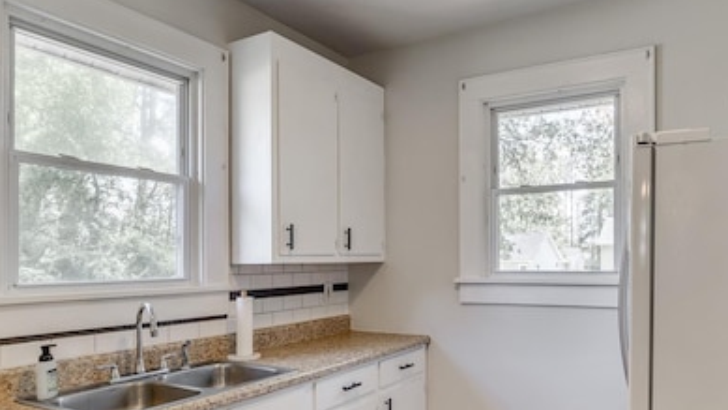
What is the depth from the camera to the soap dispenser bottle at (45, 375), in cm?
179.9
